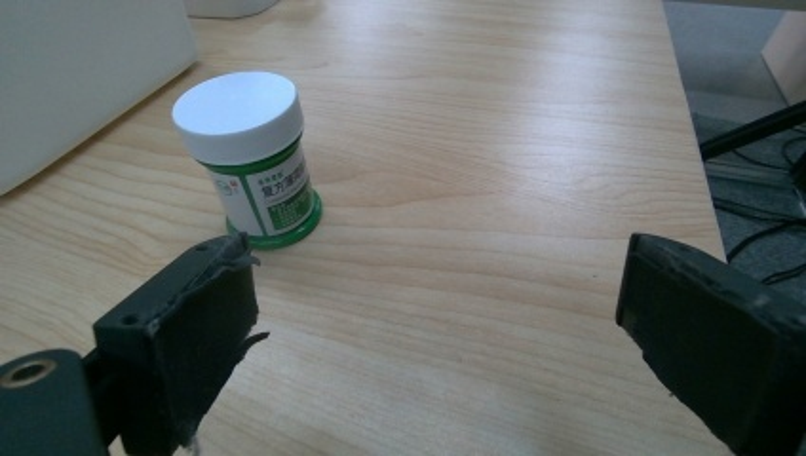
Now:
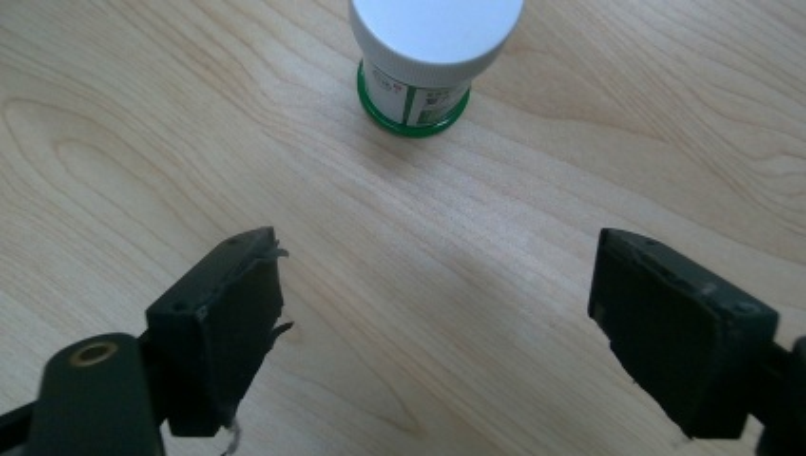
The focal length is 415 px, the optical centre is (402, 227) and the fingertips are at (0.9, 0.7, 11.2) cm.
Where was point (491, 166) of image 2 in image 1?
[355, 249]
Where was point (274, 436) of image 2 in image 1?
out of view
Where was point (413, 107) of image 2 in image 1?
[258, 206]
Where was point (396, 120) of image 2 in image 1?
[258, 234]
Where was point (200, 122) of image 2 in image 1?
[83, 289]
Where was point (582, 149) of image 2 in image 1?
[429, 216]
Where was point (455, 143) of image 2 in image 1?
[319, 242]
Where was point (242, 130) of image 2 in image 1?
[123, 284]
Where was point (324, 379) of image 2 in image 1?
out of view
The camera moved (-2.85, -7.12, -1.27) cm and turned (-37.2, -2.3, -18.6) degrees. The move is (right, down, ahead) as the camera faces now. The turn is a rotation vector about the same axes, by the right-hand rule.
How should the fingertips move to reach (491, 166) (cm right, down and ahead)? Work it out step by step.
Same point in image 1: (355, 249)
Lens distortion: small
Corrected for the turn = (355, 249) rotated by (37.2, 2.3, 18.6) degrees = (410, -67)
Shift in y = -67 - 166 = -233 px
Pixels from centre = -67 - 227 = -294 px
Depth = (focal length * move down - pixels from centre * move ahead) / shift = (415 * (-7.12) - (-294) * (-1.27)) / (-233) = (-2954.8 - 373.38) / (-233) = -3328.18 / (-233) = 14.3 cm
Right of the camera = (x - centre x) * depth / focal length = (491 - 402) * 14.3 / 415 = 3.1 cm
Down from the camera = (y - centre y) * depth / focal length = (166 - 227) * 14.3 / 415 = -2.1 cm
From the fingertips = (right, down, depth) - fingertips = (3.1, -2.1, 14.3) - (0.9, 0.7, 11.2) = (2.2, -2.8, 3.1) cm
Between the fingers? no
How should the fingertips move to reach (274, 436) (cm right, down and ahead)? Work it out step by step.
Same point in image 1: out of view, so can't triangulate
Estimated depth: about 12.9 cm
Right of the camera = (x - centre x) * depth / focal length = (274 - 402) * 12.9 / 415 = -4.0 cm
Down from the camera = (y - centre y) * depth / focal length = (436 - 227) * 12.9 / 415 = 6.5 cm
From the fingertips = (right, down, depth) - fingertips = (-4.0, 6.5, 12.9) - (0.9, 0.7, 11.2) = (-4.9, 5.8, 1.7) cm
Between the fingers? no
